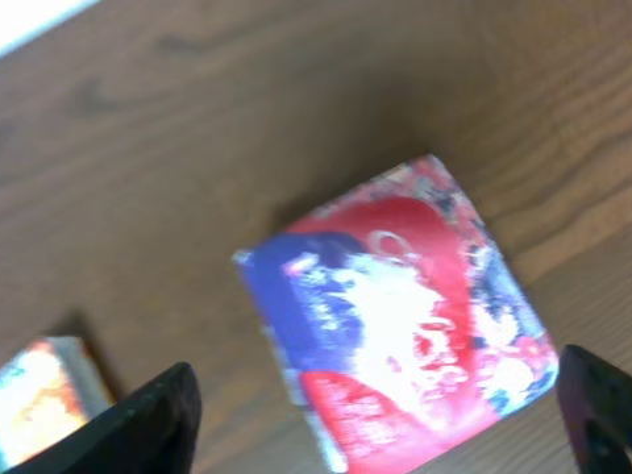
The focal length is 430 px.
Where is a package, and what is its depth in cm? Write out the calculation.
Location: (415, 350)
Edges: (331, 203), (460, 441)
Apparent size = √((460 − 331)² + (441 − 203)²) = 271 px
Physical size ≈ 12.4 cm
Distance = focal length × physical size ÷ apparent size = 430 × 12.4 ÷ 271 = 19.7 cm
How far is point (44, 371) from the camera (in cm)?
24.1
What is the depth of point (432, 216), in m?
0.20
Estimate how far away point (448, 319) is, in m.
0.19
